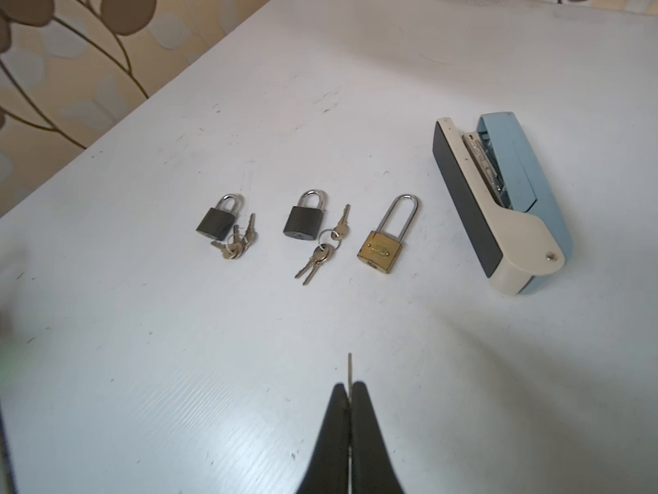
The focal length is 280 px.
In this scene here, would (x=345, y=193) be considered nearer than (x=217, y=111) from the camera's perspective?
Yes

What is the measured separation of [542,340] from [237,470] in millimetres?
226

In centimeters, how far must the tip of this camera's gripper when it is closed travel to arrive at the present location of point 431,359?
12.2

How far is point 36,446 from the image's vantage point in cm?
25.7

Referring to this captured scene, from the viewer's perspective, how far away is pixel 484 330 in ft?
0.63

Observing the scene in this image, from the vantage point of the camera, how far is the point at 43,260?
366 millimetres

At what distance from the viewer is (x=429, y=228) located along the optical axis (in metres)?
0.24

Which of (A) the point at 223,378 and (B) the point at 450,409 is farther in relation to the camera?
(A) the point at 223,378

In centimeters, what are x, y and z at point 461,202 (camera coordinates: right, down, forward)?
(11.1, -3.4, 22.1)

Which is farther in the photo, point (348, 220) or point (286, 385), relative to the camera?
point (348, 220)

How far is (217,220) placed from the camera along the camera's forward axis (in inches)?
11.87

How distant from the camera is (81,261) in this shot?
346mm

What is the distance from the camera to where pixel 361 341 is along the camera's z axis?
0.21m

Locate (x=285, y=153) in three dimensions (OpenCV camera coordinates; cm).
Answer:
(-5.0, -10.4, 33.2)

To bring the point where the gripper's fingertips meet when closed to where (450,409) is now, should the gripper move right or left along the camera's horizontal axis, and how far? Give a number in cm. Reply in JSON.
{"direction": "right", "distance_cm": 7.4}

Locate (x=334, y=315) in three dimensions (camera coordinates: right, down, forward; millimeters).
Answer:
(6, 53, 228)

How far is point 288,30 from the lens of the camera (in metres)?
0.47

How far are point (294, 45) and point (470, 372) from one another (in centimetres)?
48.7

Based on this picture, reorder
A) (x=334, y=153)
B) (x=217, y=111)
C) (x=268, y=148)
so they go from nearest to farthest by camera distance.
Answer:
(x=334, y=153), (x=268, y=148), (x=217, y=111)

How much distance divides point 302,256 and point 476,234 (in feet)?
0.49

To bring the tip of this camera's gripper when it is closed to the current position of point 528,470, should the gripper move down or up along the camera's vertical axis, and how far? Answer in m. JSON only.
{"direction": "down", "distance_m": 0.074}

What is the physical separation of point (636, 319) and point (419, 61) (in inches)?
13.01

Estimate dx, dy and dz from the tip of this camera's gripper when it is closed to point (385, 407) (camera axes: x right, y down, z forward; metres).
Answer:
(0.033, 0.055, 0.095)

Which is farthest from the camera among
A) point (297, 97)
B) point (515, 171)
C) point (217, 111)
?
point (217, 111)

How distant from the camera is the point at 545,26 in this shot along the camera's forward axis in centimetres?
30.8

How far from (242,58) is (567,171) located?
1.591 ft

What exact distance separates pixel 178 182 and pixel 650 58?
53.5 cm
